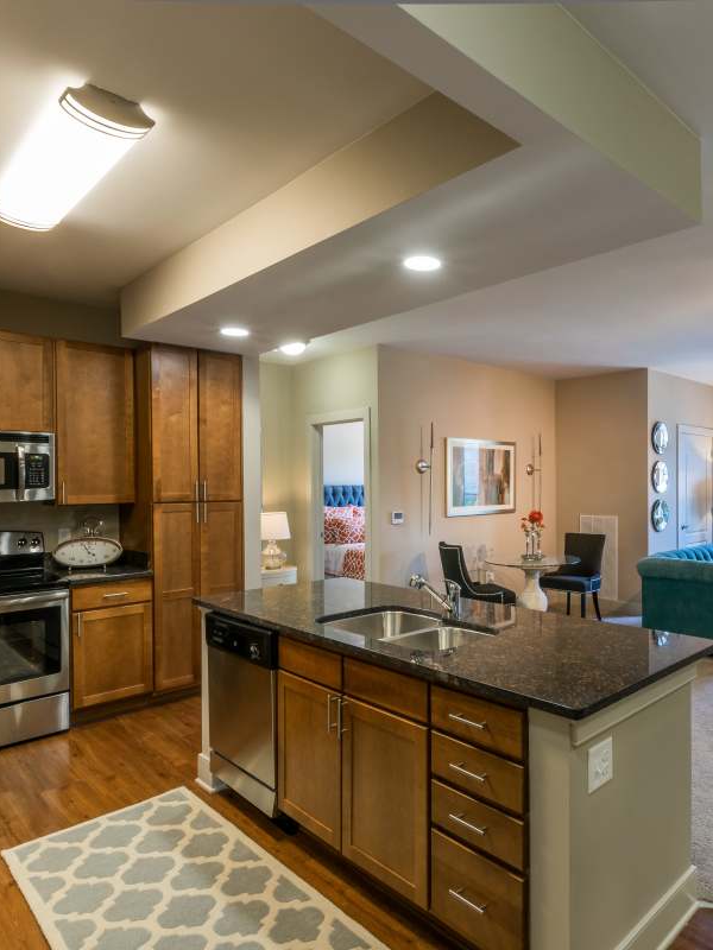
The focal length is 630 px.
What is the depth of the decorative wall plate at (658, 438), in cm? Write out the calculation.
Opposite edges: (660, 421), (658, 455)
True size ≈ 36.8 cm
Size in pixels = √((660 - 658)² + (455 - 421)²) = 34 px
Depth = focal length × true size / size in pixels = 630 × 36.8 / 34 = 681.9 cm
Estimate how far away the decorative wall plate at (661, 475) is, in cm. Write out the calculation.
Opposite edges: (659, 460), (660, 494)
True size ≈ 37.3 cm
Size in pixels = √((660 - 659)² + (494 - 460)²) = 34 px
Depth = focal length × true size / size in pixels = 630 × 37.3 / 34 = 691.1 cm
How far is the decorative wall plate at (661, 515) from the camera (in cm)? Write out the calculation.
Opposite edges: (661, 498), (657, 533)
True size ≈ 36.8 cm
Size in pixels = √((661 - 657)² + (533 - 498)²) = 35 px
Depth = focal length × true size / size in pixels = 630 × 36.8 / 35 = 662.4 cm
